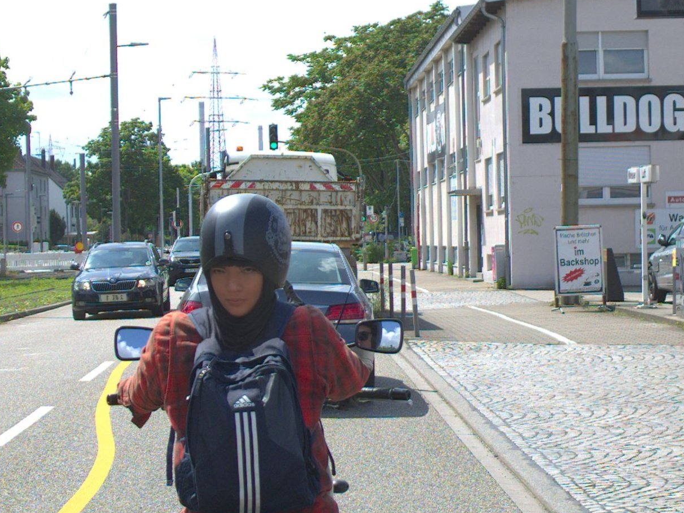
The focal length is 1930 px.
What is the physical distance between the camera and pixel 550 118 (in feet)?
163

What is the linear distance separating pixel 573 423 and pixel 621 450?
5.80ft

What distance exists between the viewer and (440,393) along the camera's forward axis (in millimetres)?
18882

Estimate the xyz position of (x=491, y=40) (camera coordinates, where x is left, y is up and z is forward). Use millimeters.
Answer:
(-4485, 6418, 57937)

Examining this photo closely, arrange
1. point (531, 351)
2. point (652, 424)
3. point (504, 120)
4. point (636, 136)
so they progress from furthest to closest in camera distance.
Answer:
point (504, 120) → point (636, 136) → point (531, 351) → point (652, 424)

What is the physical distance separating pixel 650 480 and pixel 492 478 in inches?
42.5

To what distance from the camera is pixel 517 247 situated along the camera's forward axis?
5011cm

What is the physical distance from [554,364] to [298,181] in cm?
1419

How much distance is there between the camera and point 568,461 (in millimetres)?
12997

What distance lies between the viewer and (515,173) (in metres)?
52.8

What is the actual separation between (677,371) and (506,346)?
17.5 ft

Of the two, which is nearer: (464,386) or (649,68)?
(464,386)

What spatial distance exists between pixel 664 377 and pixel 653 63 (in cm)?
3133

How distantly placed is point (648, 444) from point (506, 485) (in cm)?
204

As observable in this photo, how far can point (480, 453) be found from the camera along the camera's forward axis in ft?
45.7

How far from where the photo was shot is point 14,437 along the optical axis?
14.5 m

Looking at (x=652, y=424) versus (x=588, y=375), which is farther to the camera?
(x=588, y=375)

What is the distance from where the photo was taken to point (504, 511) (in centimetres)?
1100

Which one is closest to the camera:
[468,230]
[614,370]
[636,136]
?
[614,370]

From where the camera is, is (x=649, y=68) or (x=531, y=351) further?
(x=649, y=68)

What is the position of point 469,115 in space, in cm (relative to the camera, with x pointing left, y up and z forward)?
(-443, 488, 6717)

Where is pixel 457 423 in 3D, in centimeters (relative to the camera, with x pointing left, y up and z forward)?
(-96, -137, 1599)

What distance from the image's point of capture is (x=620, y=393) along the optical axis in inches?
698
